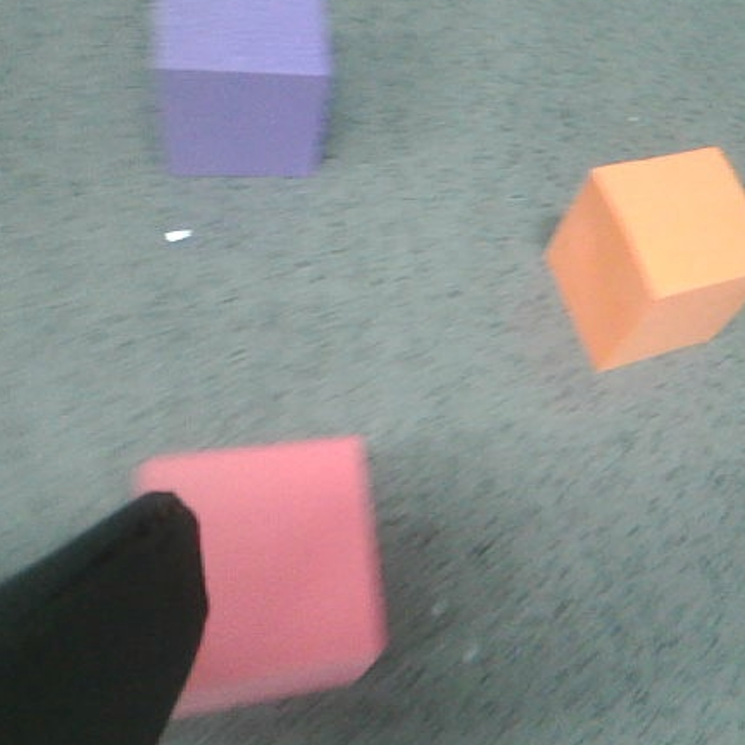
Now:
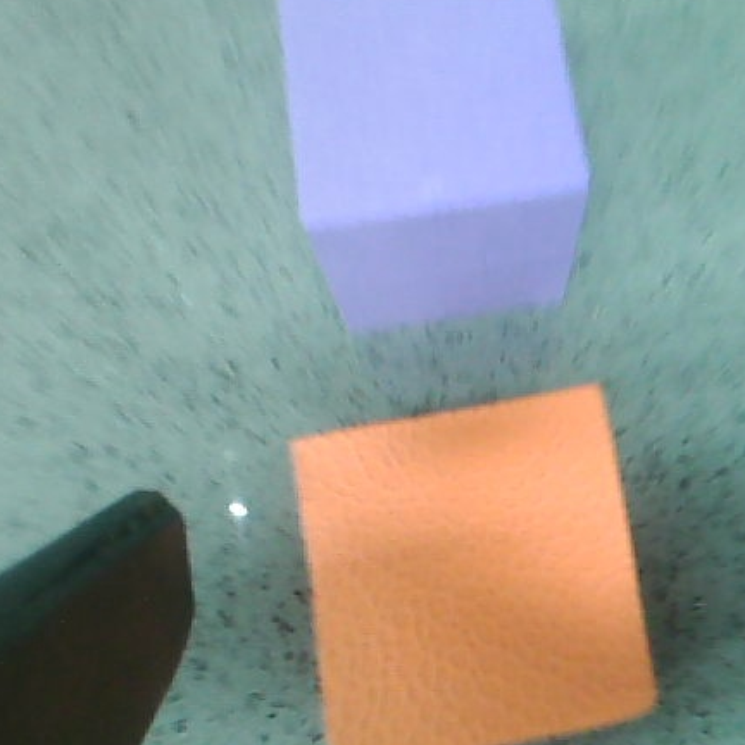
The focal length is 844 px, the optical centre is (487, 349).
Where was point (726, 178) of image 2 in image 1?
[426, 121]
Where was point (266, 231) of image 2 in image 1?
[113, 104]
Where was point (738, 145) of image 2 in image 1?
[435, 104]
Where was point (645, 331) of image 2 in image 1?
[366, 196]
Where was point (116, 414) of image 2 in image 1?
out of view
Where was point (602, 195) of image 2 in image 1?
[347, 118]
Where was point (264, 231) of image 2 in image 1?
[112, 104]
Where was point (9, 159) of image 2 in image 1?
out of view
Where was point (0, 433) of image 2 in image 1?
out of view
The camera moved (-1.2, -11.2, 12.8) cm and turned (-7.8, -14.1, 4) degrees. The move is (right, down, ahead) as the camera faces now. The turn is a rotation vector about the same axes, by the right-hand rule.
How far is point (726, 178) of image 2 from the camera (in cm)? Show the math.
Same point in image 1: (426, 121)
Lens distortion: small
Corrected for the turn = (426, 121) rotated by (7.8, 14.1, -4) degrees = (616, -14)
Shift in y = -14 - 178 = -192 px
Pixels from centre = -14 - 349 = -363 px
Depth = (focal length * move down - pixels from centre * move ahead) / shift = (844 * (-11.2) - (-363) * 12.8) / (-192) = (-9452.8 - (-4646.4)) / (-192) = -4806.4 / (-192) = 25.0 cm
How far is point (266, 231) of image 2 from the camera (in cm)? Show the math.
Same point in image 1: (113, 104)
Lens distortion: small
Corrected for the turn = (113, 104) rotated by (7.8, 14.1, -4) degrees = (311, 17)
Shift in y = 17 - 231 = -214 px
Pixels from centre = 17 - 349 = -332 px
Depth = (focal length * move down - pixels from centre * move ahead) / shift = (844 * (-11.2) - (-332) * 12.8) / (-214) = (-9452.8 - (-4249.6)) / (-214) = -5203.2 / (-214) = 24.3 cm
